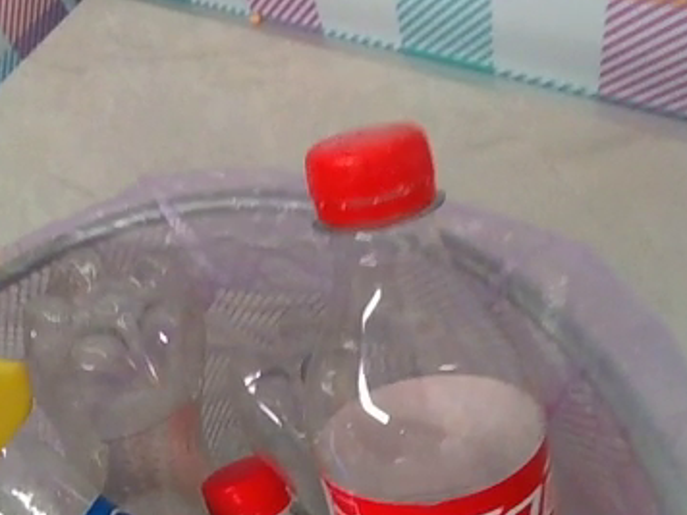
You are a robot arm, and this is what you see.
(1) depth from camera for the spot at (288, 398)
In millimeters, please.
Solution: I'd say 281 millimeters.
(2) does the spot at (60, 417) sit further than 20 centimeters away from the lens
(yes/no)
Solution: yes
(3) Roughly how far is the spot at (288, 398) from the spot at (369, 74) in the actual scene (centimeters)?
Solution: Estimated: 44.4 centimeters.
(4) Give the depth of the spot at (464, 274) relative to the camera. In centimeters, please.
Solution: Approximately 20.6 centimeters.
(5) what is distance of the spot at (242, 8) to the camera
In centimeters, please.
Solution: I'd estimate 77.8 centimeters.
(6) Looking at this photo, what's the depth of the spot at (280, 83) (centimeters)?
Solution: The depth is 68.7 centimeters.
